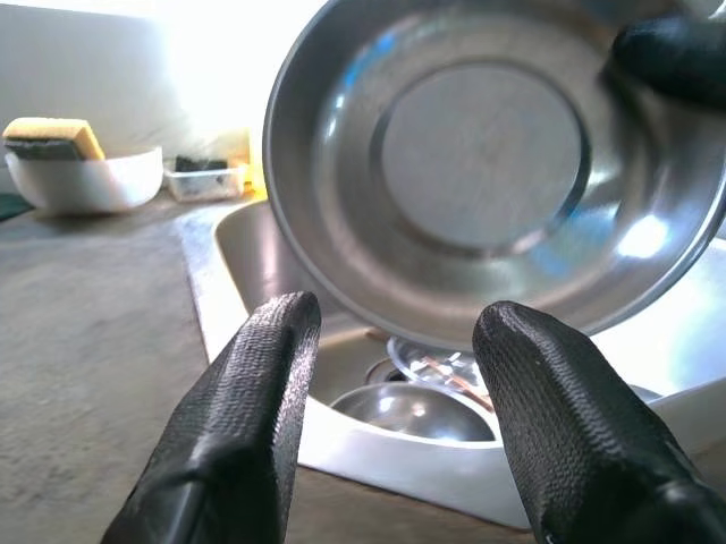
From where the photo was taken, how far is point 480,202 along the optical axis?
7.25 inches

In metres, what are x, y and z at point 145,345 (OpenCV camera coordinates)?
(-0.116, 0.040, 0.238)

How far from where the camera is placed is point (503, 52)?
17.6 cm

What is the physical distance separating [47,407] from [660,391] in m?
0.527

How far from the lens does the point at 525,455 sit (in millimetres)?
74

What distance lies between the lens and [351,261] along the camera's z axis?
0.188m

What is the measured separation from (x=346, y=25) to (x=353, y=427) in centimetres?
15.5

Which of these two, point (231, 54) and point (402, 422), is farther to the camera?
point (231, 54)

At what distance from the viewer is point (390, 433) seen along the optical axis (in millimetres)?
179

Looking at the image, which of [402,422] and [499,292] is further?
[402,422]

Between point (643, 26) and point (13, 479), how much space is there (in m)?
0.261

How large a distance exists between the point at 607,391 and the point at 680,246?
11.9 cm

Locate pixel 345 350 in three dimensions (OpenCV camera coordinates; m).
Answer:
(-0.031, 0.104, 0.583)

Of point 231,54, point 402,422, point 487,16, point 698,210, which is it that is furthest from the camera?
point 231,54

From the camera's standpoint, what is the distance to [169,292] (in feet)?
0.974

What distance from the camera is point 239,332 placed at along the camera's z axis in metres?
0.076

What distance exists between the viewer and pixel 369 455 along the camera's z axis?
0.169m
